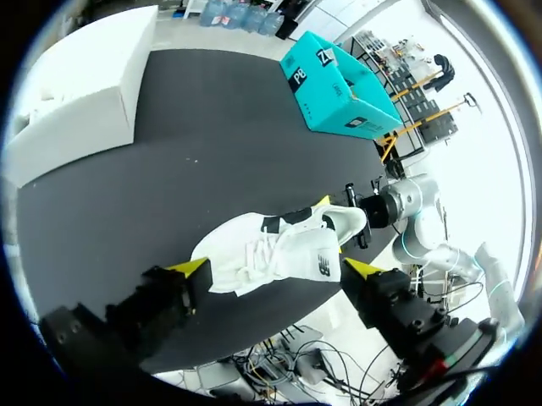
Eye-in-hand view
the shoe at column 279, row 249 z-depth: 22.0 centimeters.
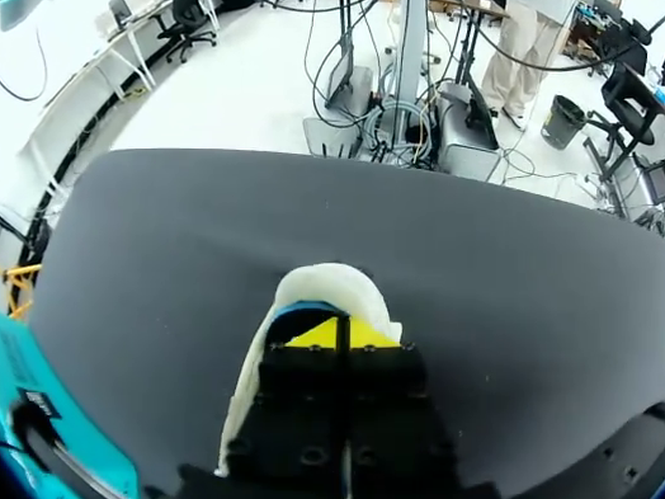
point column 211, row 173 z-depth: 29.3 centimeters.
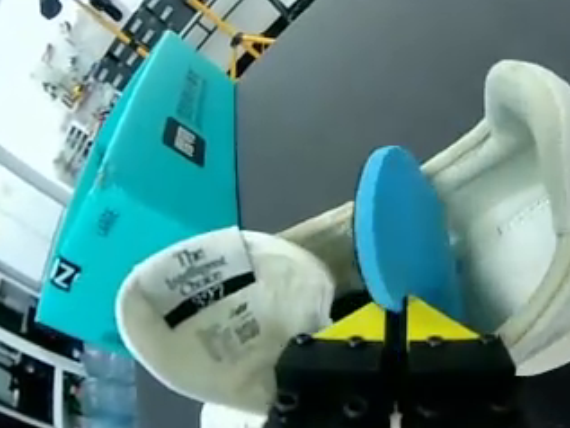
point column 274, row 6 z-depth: 256.4 centimeters.
